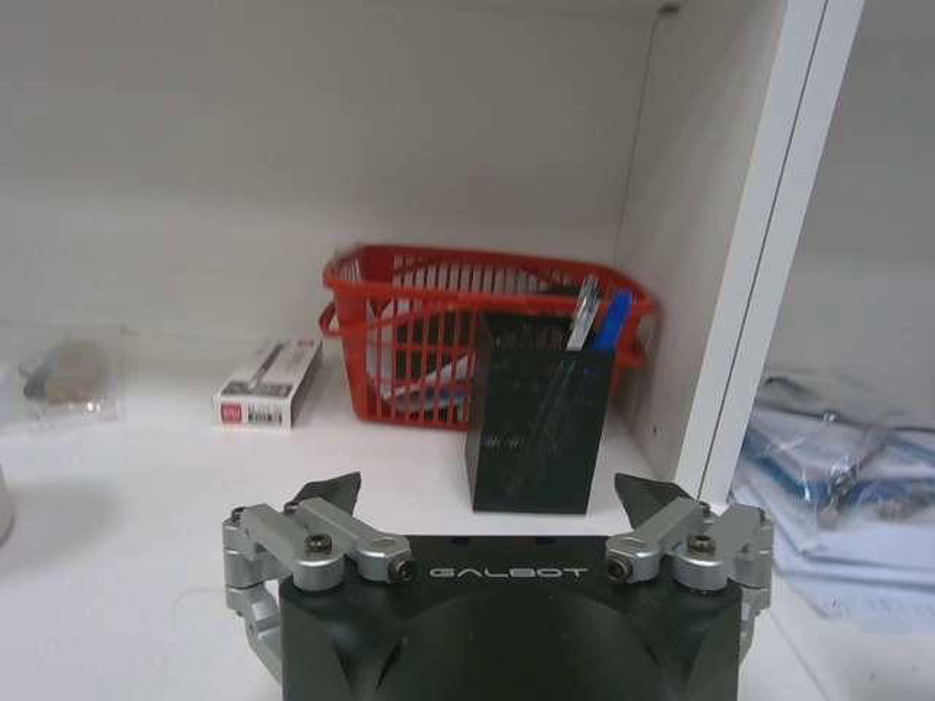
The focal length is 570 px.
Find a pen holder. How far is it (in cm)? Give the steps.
Pixel: (539, 427)
Edges: (526, 513), (549, 318)
Size in the image = √((549 − 526)² + (513 − 318)²) = 196 px
True size ≈ 12.6 cm
Distance from the camera = focal length × true size / size in the image = 570 × 12.6 / 196 = 36.6 cm
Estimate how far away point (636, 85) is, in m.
0.512
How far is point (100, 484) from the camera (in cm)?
34.7
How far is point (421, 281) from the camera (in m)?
0.563
